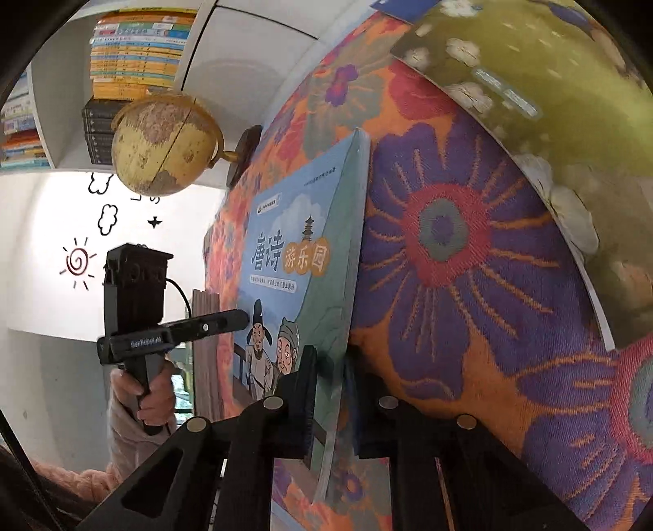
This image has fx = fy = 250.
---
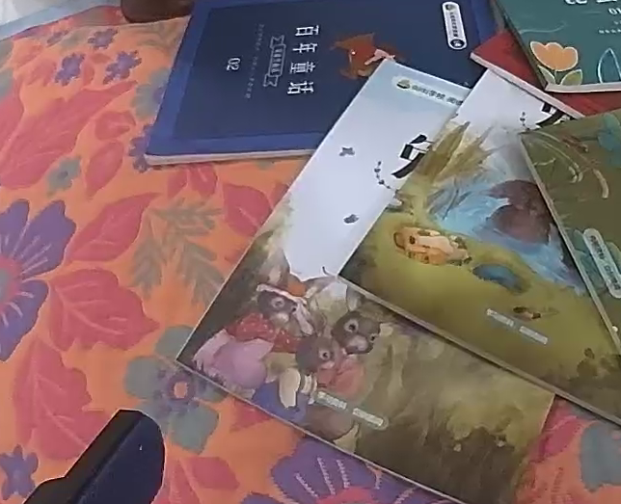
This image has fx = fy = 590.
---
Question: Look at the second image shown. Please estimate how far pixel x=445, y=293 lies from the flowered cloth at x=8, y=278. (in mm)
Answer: 254

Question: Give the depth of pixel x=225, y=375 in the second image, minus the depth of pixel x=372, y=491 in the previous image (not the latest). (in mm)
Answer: 182

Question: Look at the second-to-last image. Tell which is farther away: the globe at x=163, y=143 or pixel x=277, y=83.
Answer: pixel x=277, y=83

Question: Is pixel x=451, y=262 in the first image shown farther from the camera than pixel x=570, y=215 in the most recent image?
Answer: no

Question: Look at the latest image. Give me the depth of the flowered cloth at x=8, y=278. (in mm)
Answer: 328

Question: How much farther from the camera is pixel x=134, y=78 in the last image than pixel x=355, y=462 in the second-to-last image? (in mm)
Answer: 301

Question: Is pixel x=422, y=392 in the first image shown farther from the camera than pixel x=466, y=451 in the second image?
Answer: no

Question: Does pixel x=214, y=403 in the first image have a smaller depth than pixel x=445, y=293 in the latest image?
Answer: no

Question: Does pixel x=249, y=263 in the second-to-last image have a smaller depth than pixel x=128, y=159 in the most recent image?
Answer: yes

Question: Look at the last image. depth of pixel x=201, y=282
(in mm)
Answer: 309

